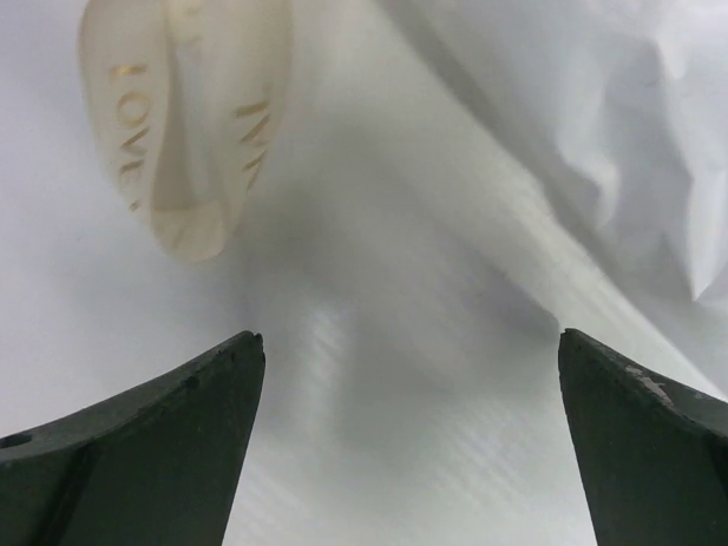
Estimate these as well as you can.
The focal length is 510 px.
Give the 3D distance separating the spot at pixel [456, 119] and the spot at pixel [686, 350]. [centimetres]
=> approx. 10 centimetres
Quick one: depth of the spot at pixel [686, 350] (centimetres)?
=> approx. 14 centimetres
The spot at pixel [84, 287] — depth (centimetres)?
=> approx. 16 centimetres
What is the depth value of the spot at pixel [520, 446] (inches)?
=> approx. 6 inches
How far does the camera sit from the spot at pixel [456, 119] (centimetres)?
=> approx. 14 centimetres
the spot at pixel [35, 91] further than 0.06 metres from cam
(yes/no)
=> yes
